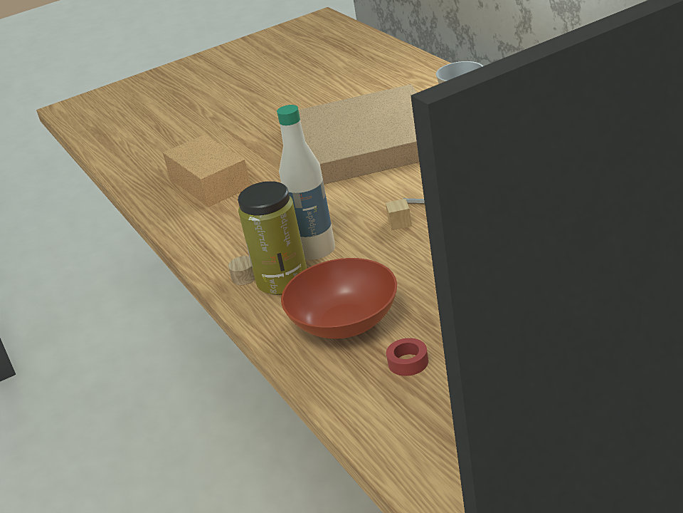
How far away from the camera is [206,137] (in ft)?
5.870

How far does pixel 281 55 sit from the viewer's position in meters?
2.201

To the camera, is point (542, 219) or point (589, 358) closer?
point (542, 219)

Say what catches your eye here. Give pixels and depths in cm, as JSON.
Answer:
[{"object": "bottle", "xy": [304, 186], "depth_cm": 143.9}, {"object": "cylinder", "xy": [241, 271], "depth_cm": 146.5}]

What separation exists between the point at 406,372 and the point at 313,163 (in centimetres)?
35.3

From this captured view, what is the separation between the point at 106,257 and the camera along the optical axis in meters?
3.153

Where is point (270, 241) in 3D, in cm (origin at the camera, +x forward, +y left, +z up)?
(138.8, 9.7, 2.0)

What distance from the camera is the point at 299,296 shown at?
1386 millimetres

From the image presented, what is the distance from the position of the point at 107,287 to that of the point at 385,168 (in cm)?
153.7

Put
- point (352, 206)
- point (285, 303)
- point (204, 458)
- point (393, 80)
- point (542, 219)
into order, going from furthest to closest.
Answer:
point (204, 458)
point (393, 80)
point (352, 206)
point (285, 303)
point (542, 219)

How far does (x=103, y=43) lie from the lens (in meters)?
4.812

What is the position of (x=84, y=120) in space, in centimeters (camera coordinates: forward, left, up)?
(207.8, 52.6, 27.9)

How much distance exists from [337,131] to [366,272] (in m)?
0.435

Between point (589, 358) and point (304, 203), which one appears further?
point (304, 203)

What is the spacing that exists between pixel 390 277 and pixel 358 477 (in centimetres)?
31.2

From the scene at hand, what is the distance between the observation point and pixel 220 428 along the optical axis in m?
2.410

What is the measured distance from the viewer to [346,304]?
139.2cm

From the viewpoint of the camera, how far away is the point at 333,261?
1.406 metres
